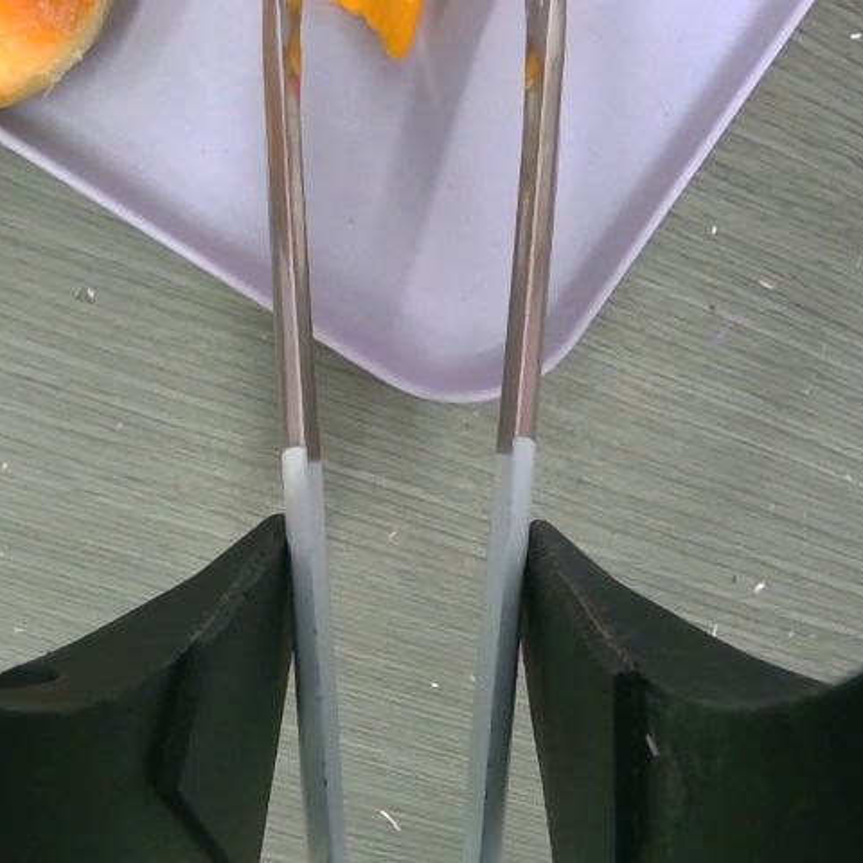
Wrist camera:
Measured at the fingertips, my distance to the lilac plastic tray located at (x=414, y=216) is 9 centimeters.
